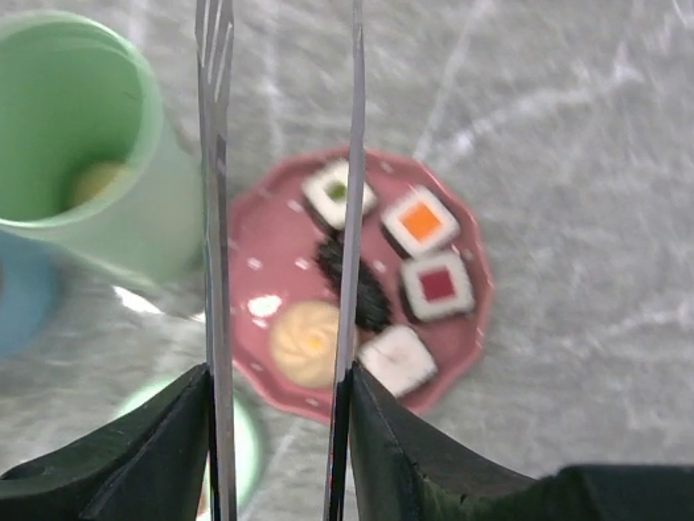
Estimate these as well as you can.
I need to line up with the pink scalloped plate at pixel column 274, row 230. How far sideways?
1.3 cm to the left, more or less.
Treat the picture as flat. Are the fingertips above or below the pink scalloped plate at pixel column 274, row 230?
In the picture, the fingertips are below the pink scalloped plate at pixel column 274, row 230.
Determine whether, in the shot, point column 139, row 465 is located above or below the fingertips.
In the shot, point column 139, row 465 is below the fingertips.
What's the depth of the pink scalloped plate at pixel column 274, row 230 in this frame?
37.8 cm from the camera.
